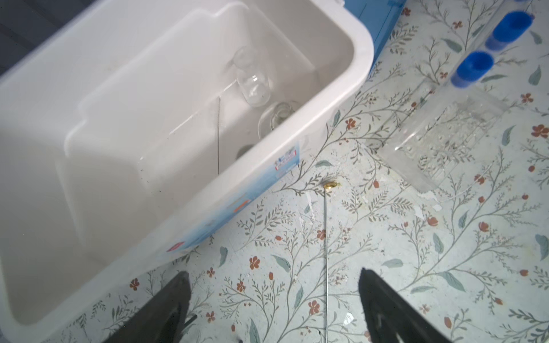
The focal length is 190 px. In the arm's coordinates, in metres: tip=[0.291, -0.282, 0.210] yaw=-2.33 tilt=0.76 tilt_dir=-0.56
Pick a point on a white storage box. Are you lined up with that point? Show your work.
White storage box: pixel (115, 193)
Spot straight below the gripper: (297, 249)
Gap right in the image ≈ -0.249 m
Gap up in the image ≈ 0.072 m
Image right, in the arm's axes = (cos(yaw), sin(yaw)) = (cos(-2.33), sin(-2.33)) = (-0.688, -0.725)
Image up, in the arm's axes = (-sin(yaw), cos(yaw)) = (0.725, -0.688)
Move = gap right · image right + gap up · image up = -0.249 · (-0.688, -0.725) + 0.072 · (0.725, -0.688) = (0.224, 0.131) m
New position = tip + move = (0.291, -0.282) + (0.224, 0.131) = (0.515, -0.151) m
Length of the move = √(0.224² + 0.131²) = 0.259 m
Lined up (within 0.02 m)? 0.259 ≥ 0.02, so no
